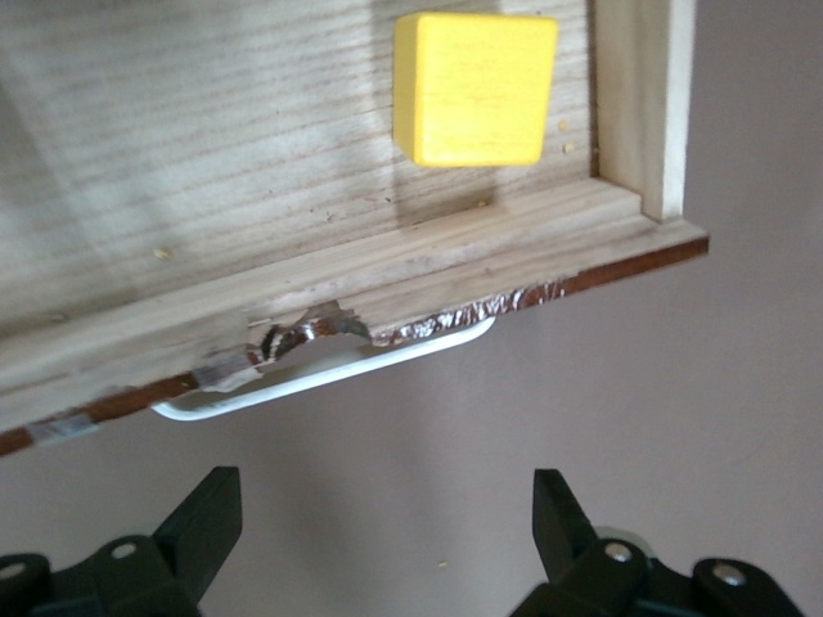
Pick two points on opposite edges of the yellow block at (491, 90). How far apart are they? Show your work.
Actual span ≈ 6.3 cm
Endpoints: (392, 90), (551, 90)
Apparent span = 551 − 392 = 159 px
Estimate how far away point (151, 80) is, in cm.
19.5
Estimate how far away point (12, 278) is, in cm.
21.3
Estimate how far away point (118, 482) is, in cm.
37.4
